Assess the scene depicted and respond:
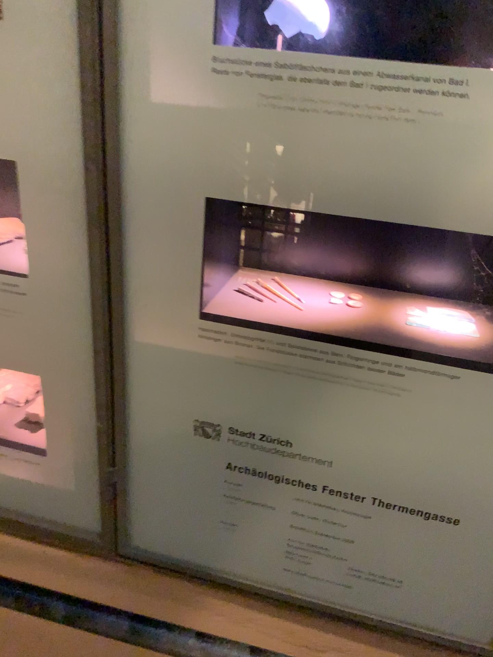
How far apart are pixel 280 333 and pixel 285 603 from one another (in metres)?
0.46

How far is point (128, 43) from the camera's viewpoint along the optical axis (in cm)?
56

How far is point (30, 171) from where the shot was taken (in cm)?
67

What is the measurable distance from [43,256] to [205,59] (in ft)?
1.08

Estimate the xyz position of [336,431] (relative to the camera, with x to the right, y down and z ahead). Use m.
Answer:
(0.12, 0.14, 0.70)

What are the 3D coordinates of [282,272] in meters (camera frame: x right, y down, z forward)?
(0.06, -0.08, 0.88)

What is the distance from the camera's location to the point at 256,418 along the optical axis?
2.36 ft

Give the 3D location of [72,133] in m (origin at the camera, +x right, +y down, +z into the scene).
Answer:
(-0.20, -0.22, 0.64)

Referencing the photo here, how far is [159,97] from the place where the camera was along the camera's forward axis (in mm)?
568

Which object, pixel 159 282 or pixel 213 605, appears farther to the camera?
pixel 213 605

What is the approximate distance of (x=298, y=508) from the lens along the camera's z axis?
2.50 ft

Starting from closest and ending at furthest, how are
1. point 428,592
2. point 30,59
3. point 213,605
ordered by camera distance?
point 30,59 < point 428,592 < point 213,605

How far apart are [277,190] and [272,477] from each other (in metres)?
0.39

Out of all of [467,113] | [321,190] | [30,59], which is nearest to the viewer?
[467,113]

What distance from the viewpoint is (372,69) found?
0.51 metres

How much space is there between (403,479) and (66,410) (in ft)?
1.58

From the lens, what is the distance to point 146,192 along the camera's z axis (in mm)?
625

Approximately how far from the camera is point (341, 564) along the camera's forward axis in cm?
79

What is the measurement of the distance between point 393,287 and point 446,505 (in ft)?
1.05

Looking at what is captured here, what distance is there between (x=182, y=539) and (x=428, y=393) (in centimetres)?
45

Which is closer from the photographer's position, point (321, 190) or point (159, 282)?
point (321, 190)

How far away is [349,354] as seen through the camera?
66 centimetres

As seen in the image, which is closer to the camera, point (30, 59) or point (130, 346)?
point (30, 59)
